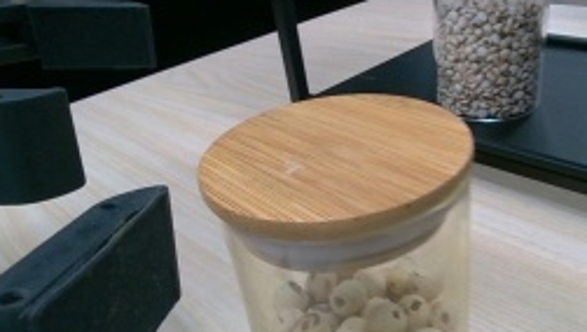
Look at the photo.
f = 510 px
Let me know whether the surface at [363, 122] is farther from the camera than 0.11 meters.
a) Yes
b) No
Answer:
a
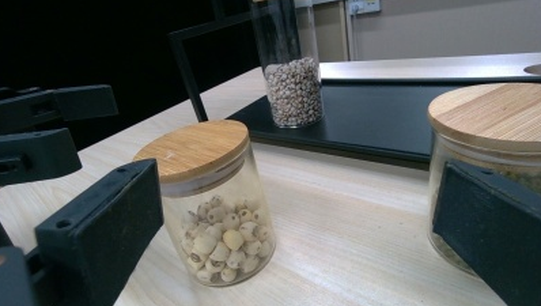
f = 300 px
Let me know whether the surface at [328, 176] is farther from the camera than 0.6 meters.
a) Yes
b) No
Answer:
b
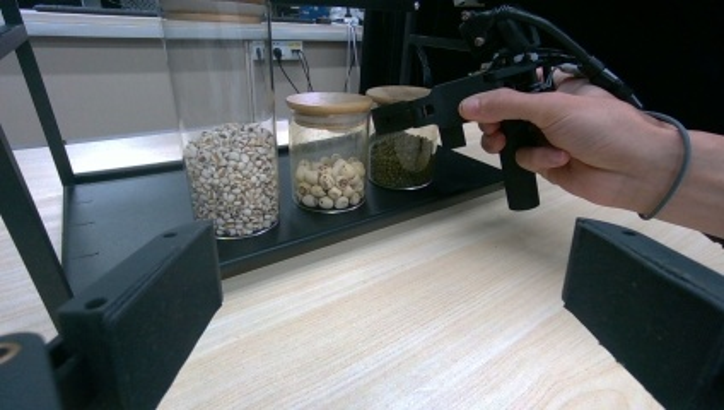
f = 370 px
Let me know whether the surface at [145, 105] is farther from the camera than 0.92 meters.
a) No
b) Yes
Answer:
b
